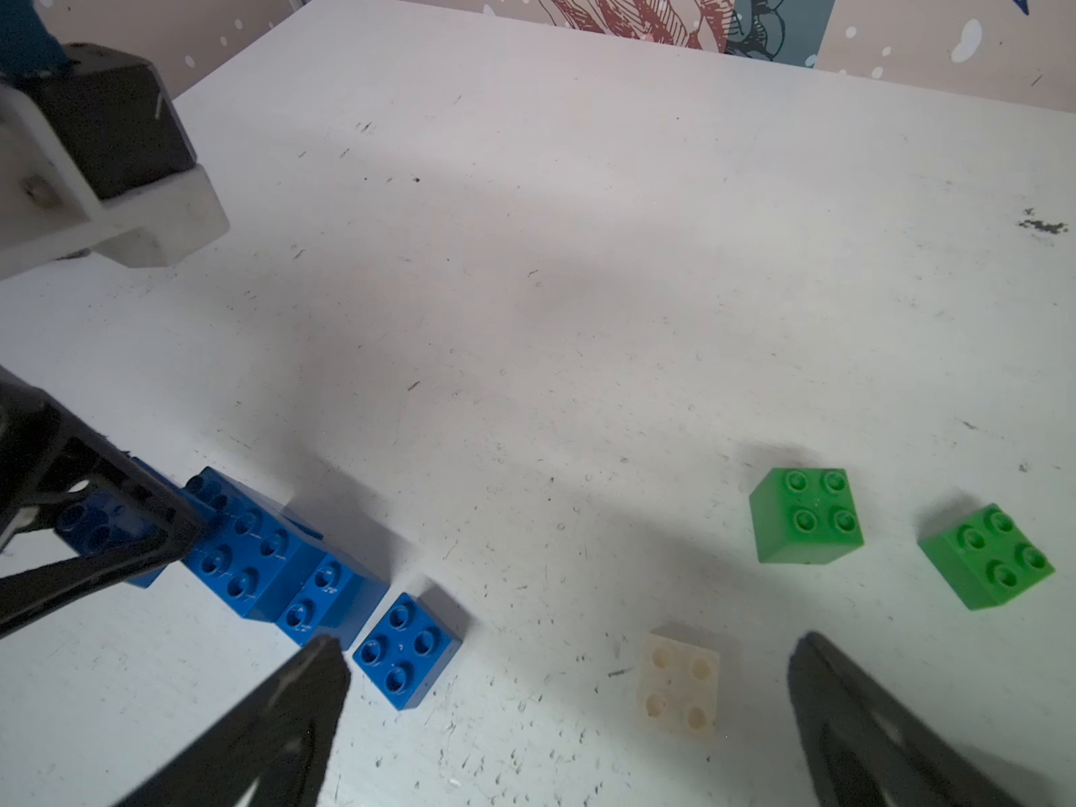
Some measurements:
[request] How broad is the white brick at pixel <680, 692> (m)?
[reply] 0.032
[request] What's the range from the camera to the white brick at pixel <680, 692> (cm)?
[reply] 18.2
